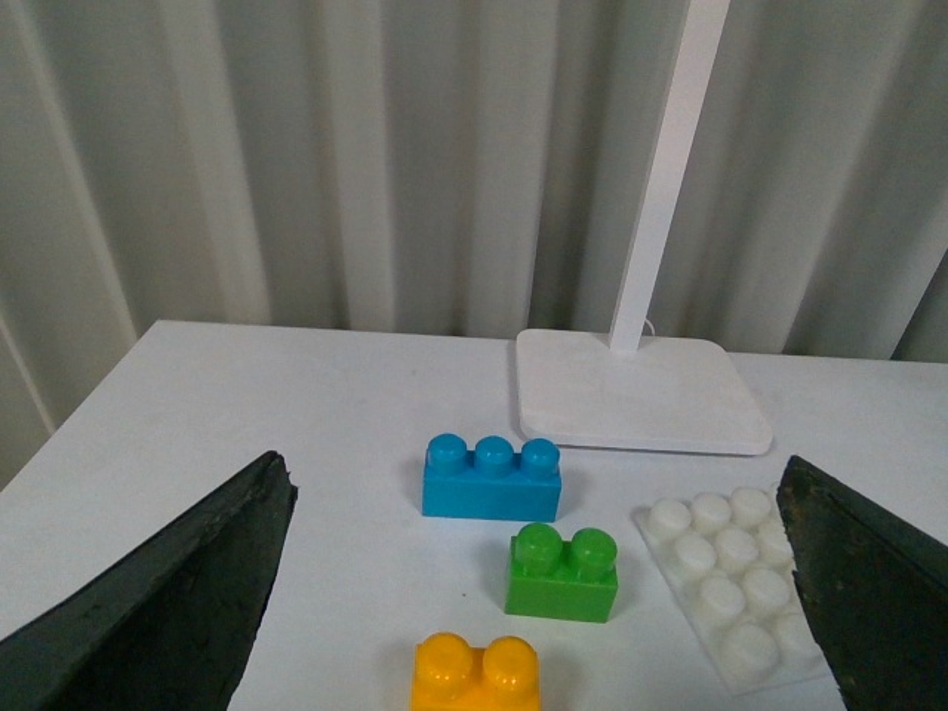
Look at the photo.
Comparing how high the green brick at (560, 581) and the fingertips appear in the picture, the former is lower.
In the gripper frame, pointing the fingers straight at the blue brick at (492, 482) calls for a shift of 4 millimetres to the right and 206 millimetres down.
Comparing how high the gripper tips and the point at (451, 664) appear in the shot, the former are higher.
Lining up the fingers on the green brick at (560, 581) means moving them 42 millimetres to the right and 217 millimetres down.
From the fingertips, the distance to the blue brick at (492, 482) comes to 311 millimetres.
